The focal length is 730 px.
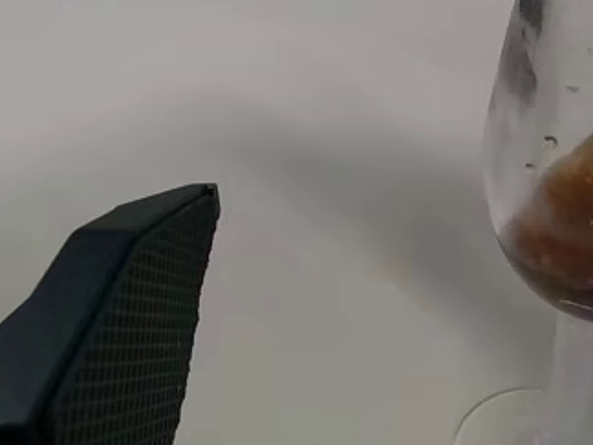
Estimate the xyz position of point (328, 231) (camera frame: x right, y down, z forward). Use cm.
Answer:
(1.6, 0.4, 35.9)

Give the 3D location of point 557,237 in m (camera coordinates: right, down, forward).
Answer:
(0.062, 0.004, 0.169)

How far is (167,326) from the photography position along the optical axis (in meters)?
0.086

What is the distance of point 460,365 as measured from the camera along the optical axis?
29.2cm

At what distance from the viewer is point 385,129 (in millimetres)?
431

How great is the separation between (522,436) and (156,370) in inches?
8.53

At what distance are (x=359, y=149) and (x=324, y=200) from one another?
0.052 meters

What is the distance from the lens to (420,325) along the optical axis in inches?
12.18

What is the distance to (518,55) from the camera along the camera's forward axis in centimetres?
16.2

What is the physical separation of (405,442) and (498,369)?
50 millimetres

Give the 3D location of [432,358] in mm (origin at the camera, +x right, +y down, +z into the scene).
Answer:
(56, 54, 296)

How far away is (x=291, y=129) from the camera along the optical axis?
0.434m

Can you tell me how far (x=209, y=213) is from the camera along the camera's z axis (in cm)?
10.2

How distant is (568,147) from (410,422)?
5.81 inches

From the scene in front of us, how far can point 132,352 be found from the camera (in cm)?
7.5

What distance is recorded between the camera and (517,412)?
0.895ft

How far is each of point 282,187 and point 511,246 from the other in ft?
0.717
